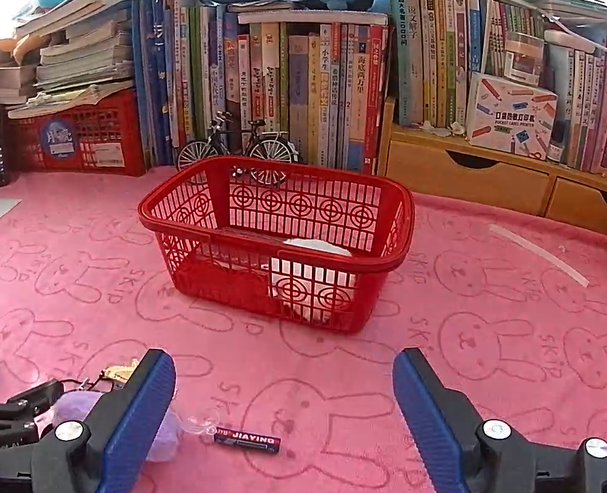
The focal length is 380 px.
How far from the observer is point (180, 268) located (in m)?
0.312

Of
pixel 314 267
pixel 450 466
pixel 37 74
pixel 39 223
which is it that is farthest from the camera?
pixel 37 74

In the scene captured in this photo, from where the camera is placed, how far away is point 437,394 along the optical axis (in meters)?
0.086

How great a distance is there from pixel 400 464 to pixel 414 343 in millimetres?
109

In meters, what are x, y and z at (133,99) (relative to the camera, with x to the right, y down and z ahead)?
(-0.253, -0.223, 0.499)

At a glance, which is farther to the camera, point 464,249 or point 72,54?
point 72,54

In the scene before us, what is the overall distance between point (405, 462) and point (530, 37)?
491mm

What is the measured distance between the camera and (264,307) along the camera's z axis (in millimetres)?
307

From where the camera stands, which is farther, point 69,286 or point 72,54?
point 72,54

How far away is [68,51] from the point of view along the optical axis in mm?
459

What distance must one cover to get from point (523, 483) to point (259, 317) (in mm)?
274

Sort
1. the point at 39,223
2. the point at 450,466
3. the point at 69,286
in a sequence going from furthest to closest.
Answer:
1. the point at 39,223
2. the point at 69,286
3. the point at 450,466

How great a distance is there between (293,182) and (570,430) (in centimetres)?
34.6

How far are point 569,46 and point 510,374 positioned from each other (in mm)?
418

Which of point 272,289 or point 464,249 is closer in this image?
point 272,289

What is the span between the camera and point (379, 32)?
15.98 inches

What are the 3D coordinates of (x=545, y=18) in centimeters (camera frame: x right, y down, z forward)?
(34.0, -31.7, 37.6)

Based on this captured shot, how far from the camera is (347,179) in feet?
1.200

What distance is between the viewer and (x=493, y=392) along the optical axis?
253 mm

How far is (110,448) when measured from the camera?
63 mm

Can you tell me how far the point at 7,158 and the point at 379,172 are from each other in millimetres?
675

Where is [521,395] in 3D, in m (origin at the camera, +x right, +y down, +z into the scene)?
(0.174, 0.116, 0.248)

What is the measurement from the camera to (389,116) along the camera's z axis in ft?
1.518
